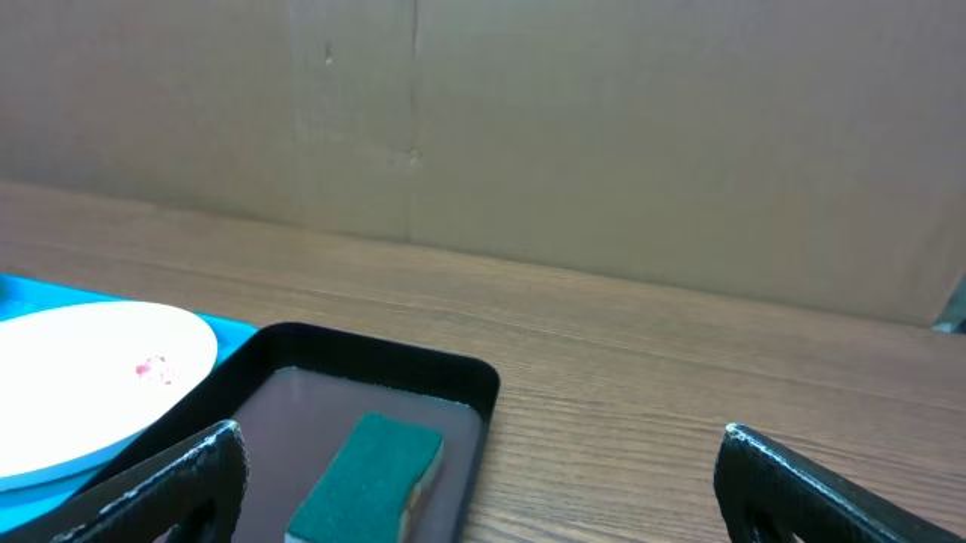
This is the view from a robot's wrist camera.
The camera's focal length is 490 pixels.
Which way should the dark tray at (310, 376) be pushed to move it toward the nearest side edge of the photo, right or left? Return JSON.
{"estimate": "left"}
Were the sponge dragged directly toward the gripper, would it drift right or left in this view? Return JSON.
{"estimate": "right"}
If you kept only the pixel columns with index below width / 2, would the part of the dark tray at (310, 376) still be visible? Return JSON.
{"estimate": "yes"}
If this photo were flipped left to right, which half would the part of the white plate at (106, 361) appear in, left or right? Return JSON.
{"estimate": "right"}
